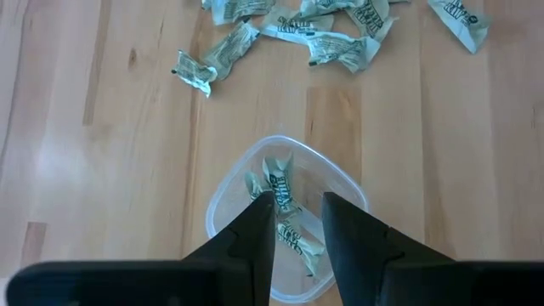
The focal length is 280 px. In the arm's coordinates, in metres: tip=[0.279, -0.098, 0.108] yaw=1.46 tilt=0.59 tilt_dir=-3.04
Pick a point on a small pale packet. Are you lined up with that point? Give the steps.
Small pale packet: pixel (467, 25)
Spot straight below the gripper: (307, 211)
Gap right in the image ≈ 0.121 m
Gap up in the image ≈ 0.132 m
Image right, in the arm's axes = (cos(yaw), sin(yaw)) = (cos(1.46), sin(1.46)) = (0.111, 0.994)
Image up, in the arm's axes = (-sin(yaw), cos(yaw)) = (-0.994, 0.111)
Move = gap right × image right + gap up × image up = 0.121 × (0.111, 0.994) + 0.132 × (-0.994, 0.111) = (-0.118, 0.135) m
Goal = tip + move = (0.279, -0.098) + (-0.118, 0.135) = (0.161, 0.037) m
Distance to move = √((-0.118)² + 0.135²) = 0.179 m
Lined up (within 0.02 m)? 0.179 ≥ 0.02, so no
